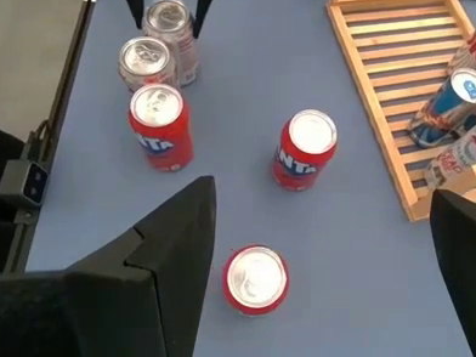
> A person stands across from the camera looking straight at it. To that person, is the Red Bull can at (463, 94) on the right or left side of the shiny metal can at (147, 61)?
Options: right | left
left
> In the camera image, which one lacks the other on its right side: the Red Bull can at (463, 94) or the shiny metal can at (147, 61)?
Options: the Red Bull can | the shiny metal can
the Red Bull can
